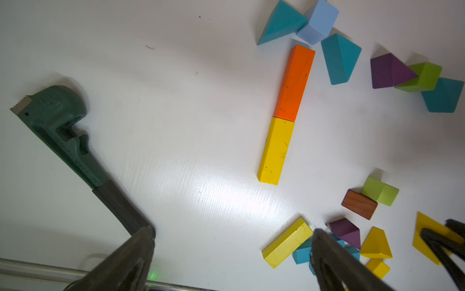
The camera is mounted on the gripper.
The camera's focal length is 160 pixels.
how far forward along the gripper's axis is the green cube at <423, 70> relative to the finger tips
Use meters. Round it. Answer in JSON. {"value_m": 0.18}
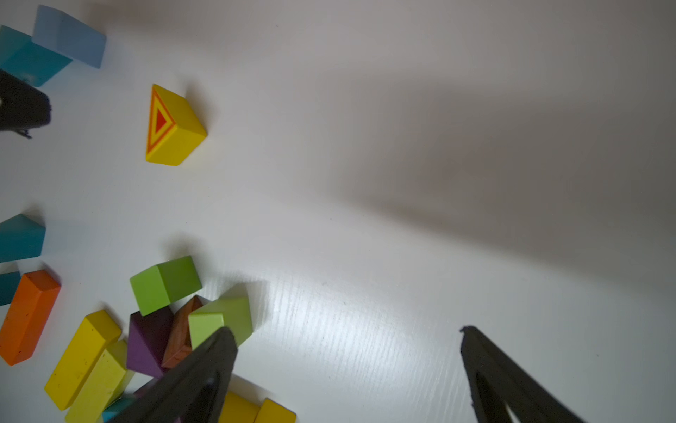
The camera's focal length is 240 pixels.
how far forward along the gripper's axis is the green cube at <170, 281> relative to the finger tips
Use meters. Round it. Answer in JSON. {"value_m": 0.08}
